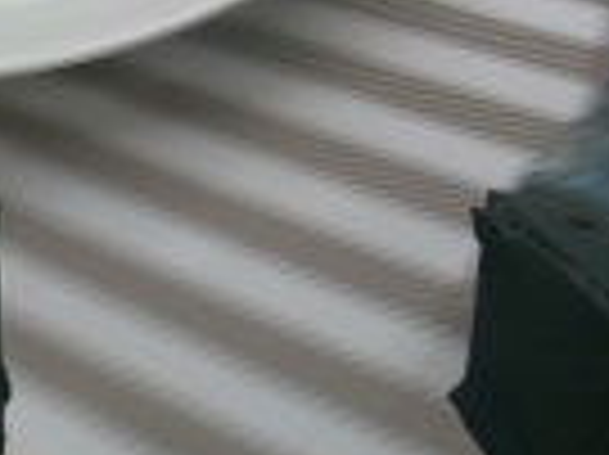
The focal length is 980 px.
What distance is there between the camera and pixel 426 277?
0.193 metres

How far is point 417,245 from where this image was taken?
0.197 metres

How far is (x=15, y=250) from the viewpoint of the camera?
0.202m

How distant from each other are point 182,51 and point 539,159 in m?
0.084

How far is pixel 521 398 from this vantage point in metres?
0.097

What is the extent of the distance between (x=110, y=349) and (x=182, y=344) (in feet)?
0.047

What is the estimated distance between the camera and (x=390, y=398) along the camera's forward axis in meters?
0.180

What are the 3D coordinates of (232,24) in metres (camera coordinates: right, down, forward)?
(-0.018, -0.049, 0.235)

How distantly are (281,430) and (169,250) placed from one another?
0.149 feet

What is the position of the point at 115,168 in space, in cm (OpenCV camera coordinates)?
(-4.2, -1.3, 21.3)

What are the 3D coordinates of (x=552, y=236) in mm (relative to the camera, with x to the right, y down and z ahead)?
(22, 1, 95)

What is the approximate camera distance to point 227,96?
0.729 feet

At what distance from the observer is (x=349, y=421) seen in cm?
17.8

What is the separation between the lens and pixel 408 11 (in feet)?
0.765

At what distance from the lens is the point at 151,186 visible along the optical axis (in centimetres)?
20.9
